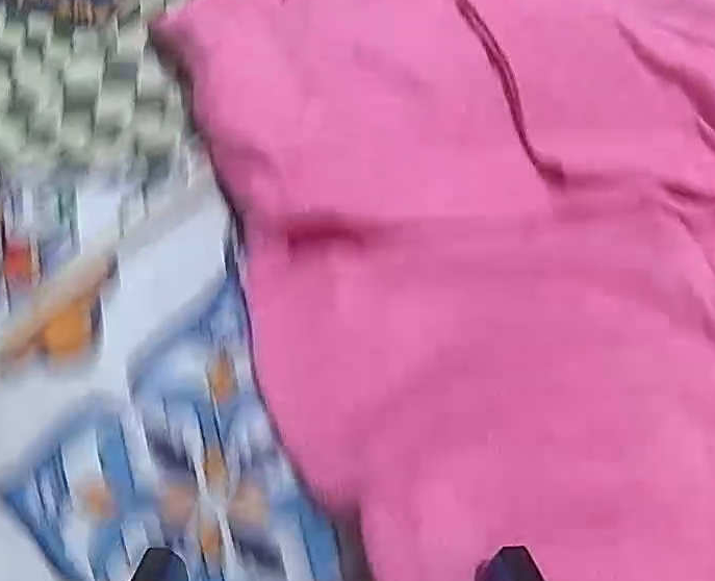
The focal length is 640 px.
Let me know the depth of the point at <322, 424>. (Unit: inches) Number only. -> 5.8
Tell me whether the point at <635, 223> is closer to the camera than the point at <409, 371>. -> no
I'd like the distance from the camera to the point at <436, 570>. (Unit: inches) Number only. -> 4.4
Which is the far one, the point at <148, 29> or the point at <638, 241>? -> point at <148, 29>
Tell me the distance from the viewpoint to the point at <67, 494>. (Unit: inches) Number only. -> 5.6
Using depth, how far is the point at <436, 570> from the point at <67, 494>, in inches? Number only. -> 3.7
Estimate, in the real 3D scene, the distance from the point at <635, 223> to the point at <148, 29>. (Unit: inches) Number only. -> 7.8
